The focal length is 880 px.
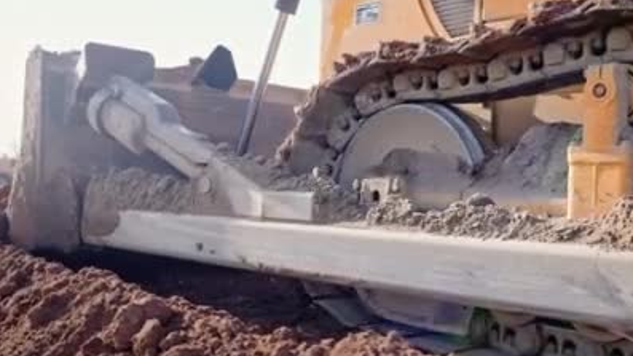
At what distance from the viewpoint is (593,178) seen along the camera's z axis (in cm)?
235

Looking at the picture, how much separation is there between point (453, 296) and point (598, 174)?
0.51 m

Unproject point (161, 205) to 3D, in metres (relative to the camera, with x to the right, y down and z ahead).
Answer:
(-0.60, 0.11, 3.48)

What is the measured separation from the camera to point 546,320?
240 cm

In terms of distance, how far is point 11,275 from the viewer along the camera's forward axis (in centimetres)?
348

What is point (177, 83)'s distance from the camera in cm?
498

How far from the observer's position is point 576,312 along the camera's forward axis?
6.74ft

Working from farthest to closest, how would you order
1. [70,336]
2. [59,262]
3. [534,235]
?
[59,262]
[70,336]
[534,235]

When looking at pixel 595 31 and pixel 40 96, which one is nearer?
pixel 595 31

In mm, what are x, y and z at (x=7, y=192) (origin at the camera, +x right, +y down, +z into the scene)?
(-1541, 72, 4466)

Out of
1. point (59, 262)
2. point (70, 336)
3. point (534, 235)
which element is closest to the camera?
point (534, 235)

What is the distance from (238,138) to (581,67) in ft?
8.96

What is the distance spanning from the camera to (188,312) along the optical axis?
2802mm

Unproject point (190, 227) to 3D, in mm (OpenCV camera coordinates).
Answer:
(-461, 181, 3248)

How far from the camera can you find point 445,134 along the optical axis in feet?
9.94

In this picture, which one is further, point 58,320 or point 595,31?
point 58,320

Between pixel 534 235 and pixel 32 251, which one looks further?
pixel 32 251

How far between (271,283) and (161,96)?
1.36 meters

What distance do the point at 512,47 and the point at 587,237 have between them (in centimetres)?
82

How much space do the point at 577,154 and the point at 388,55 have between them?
889mm

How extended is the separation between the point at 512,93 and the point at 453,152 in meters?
0.31

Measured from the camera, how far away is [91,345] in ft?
8.97

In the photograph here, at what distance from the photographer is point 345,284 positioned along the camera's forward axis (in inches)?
106
